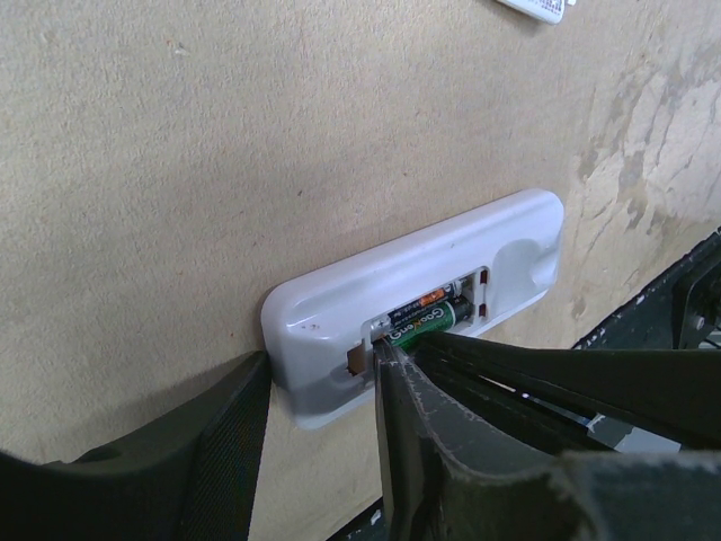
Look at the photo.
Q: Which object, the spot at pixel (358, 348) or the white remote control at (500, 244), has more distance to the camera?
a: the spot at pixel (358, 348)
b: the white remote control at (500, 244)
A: b
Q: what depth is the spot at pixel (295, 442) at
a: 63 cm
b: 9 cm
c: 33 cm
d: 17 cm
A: d
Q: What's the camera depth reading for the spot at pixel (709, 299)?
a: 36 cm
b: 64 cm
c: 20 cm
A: a
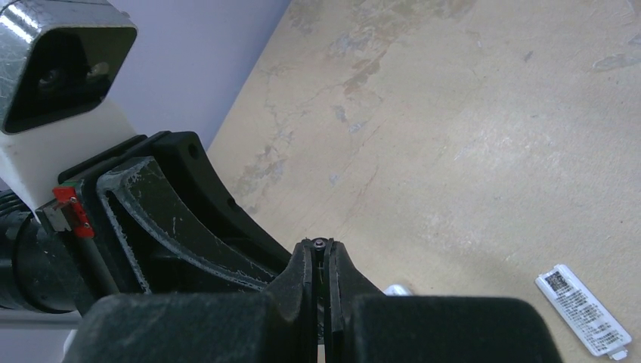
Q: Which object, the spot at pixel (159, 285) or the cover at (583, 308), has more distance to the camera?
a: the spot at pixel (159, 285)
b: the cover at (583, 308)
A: b
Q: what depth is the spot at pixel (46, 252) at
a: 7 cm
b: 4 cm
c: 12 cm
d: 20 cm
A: c
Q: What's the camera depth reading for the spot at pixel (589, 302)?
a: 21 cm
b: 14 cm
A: a
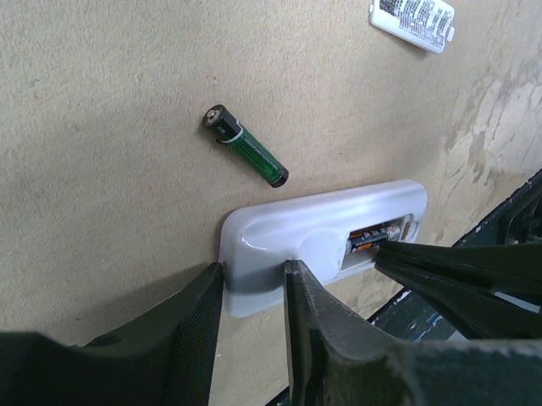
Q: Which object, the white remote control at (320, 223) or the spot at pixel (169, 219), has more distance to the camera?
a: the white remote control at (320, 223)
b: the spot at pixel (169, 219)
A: a
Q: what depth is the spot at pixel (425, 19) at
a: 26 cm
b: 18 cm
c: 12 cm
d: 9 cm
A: b
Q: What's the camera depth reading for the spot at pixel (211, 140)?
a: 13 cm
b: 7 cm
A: a
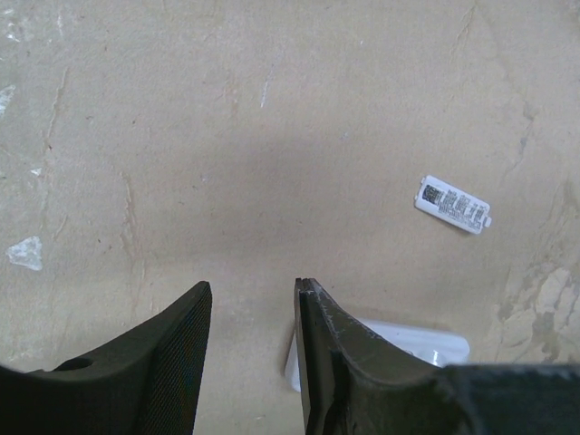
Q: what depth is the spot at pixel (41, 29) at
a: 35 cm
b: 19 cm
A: b
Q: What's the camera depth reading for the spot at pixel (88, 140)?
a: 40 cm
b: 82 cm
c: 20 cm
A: c
